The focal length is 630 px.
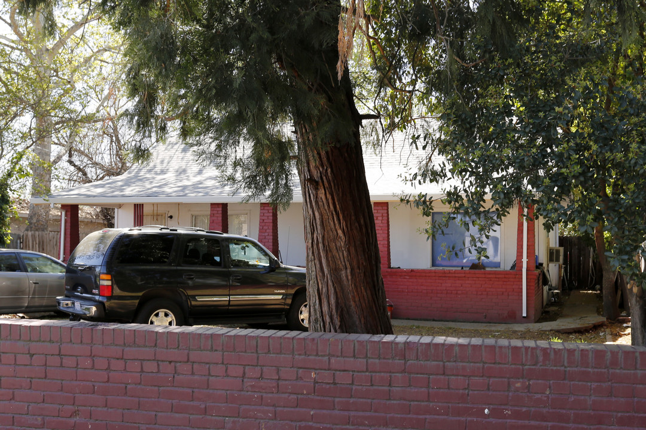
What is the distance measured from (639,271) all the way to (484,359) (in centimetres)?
187

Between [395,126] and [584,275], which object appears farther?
[584,275]

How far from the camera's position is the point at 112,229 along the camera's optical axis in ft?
34.0

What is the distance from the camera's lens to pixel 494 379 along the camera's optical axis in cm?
422

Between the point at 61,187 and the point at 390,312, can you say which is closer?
the point at 390,312

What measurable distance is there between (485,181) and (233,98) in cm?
224

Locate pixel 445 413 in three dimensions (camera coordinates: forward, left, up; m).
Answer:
(4.27, -0.84, -1.36)

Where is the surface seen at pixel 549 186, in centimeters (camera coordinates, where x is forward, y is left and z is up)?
(448, -162, 20)

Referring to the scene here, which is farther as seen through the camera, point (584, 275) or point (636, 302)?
point (584, 275)

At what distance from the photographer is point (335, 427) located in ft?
14.5

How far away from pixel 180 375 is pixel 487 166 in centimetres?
281

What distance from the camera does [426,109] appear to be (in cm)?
811

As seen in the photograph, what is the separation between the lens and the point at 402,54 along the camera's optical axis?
24.9ft

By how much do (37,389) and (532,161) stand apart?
4182 millimetres

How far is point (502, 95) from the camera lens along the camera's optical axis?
5.30 meters

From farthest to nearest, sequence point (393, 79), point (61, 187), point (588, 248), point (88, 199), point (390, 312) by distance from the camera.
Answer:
point (61, 187)
point (588, 248)
point (88, 199)
point (390, 312)
point (393, 79)

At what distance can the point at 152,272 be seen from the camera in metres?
9.82

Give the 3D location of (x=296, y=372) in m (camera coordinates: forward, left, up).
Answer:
(4.48, 0.19, -1.13)

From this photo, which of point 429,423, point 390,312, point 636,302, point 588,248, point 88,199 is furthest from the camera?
point 588,248

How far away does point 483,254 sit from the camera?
16.8 feet

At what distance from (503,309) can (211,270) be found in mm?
6580

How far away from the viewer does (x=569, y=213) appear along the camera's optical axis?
4656 mm

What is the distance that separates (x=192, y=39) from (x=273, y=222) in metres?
9.68
